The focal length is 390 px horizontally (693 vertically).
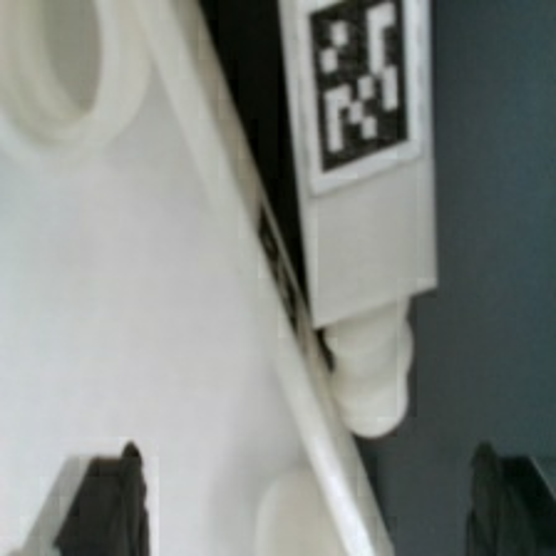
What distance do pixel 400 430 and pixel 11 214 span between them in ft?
0.436

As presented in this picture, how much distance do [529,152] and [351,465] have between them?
77 millimetres

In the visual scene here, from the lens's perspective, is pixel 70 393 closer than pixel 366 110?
No

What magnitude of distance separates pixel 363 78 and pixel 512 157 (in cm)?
6.2

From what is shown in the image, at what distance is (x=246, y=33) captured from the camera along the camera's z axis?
11.1cm

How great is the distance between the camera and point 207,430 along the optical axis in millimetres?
136

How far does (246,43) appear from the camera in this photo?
0.364ft

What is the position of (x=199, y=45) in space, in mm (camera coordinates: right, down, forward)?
(-20, -32, 97)

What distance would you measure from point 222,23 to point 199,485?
0.289 feet

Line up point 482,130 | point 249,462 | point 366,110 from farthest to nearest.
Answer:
1. point 249,462
2. point 482,130
3. point 366,110

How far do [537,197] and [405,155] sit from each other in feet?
0.199

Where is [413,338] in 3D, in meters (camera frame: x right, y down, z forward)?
(0.045, 0.012, 0.133)

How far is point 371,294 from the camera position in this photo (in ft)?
0.327

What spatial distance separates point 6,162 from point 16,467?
0.062 metres

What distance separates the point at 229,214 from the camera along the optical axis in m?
0.091

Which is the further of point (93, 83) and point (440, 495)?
point (440, 495)

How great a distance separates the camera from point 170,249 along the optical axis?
122mm

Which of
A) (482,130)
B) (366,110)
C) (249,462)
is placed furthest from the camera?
(249,462)

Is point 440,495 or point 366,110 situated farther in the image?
point 440,495

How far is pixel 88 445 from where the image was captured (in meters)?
0.136

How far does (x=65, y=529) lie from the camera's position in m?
0.065

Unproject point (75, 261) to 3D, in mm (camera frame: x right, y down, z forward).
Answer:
(-64, -2, 122)

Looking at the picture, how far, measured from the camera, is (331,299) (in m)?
0.100
